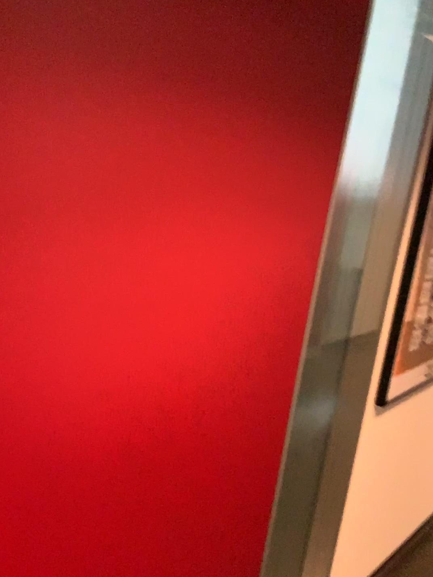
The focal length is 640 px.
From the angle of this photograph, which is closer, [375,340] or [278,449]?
[278,449]

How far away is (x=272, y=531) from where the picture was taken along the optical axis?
219cm

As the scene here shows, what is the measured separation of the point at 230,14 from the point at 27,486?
83cm

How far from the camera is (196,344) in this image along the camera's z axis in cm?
124

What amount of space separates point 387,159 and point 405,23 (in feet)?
1.25

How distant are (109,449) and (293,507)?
1.23 metres

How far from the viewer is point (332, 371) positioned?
6.66 feet

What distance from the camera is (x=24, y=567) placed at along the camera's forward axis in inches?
40.6

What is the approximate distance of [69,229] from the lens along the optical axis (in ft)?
3.00

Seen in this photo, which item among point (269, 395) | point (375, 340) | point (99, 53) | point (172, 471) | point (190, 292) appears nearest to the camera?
point (99, 53)

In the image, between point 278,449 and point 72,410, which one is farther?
point 278,449

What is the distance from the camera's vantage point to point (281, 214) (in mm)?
1361

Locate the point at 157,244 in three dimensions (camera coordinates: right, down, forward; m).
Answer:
(-0.10, -0.07, 1.07)

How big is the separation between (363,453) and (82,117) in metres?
1.65

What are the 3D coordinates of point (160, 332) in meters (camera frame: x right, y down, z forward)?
(-0.10, 0.08, 1.14)

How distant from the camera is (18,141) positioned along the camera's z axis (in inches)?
31.7

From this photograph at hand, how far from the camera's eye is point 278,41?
119cm

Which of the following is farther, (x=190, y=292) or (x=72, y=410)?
(x=190, y=292)

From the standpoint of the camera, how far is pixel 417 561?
2.78 meters

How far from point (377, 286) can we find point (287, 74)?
2.86 feet

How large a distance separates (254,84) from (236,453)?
0.81 metres

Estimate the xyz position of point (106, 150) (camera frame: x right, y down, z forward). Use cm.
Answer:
(-16, -20, 93)

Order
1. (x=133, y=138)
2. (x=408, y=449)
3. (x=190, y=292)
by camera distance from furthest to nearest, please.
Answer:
(x=408, y=449) > (x=190, y=292) > (x=133, y=138)
